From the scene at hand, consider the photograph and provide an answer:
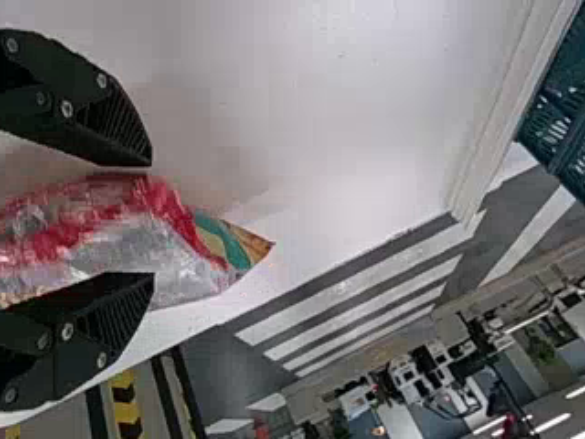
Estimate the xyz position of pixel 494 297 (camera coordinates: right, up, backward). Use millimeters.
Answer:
(3317, -1280, -6594)

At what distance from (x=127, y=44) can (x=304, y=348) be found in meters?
4.513

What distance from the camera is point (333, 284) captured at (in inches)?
122.31

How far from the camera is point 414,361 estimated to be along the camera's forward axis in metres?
8.393

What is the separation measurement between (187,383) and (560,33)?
2632mm

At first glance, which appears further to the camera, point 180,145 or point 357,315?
point 357,315

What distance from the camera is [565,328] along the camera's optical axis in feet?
38.175

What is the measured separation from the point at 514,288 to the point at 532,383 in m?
6.580

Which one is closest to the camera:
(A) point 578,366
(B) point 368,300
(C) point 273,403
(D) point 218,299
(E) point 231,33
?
(E) point 231,33

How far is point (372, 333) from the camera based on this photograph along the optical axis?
547.1 cm

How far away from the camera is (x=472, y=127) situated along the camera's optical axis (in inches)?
17.50

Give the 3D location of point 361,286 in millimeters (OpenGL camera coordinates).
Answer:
(585, -574, -3434)

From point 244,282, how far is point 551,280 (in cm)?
739.3

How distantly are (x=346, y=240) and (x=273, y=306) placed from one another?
96.24 inches

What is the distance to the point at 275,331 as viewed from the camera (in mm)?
3450

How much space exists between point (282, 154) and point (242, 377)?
4.437 meters

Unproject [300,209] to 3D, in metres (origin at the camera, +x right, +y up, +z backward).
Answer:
(0.009, 0.011, -0.438)

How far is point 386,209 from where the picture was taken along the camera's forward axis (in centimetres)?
52.9

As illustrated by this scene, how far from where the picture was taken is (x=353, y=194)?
460mm

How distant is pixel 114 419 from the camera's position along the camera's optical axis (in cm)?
204.5

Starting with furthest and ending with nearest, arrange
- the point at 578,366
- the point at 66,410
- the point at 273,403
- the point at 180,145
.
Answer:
1. the point at 578,366
2. the point at 273,403
3. the point at 66,410
4. the point at 180,145

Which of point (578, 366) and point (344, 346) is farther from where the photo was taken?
point (578, 366)
